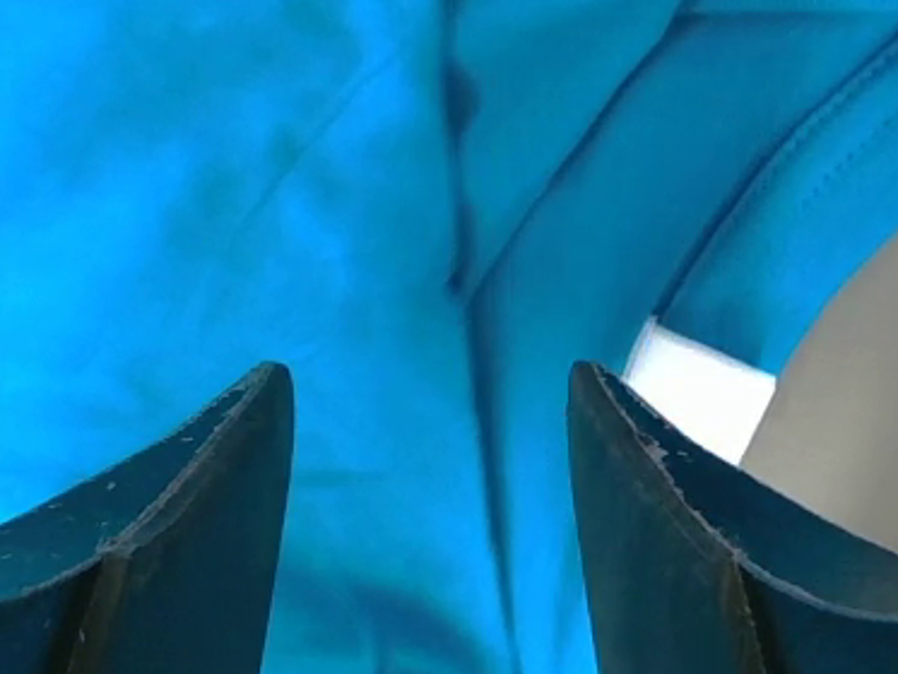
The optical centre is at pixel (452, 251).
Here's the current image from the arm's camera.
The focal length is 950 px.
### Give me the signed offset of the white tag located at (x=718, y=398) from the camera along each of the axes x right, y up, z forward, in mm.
(45, -25, 161)

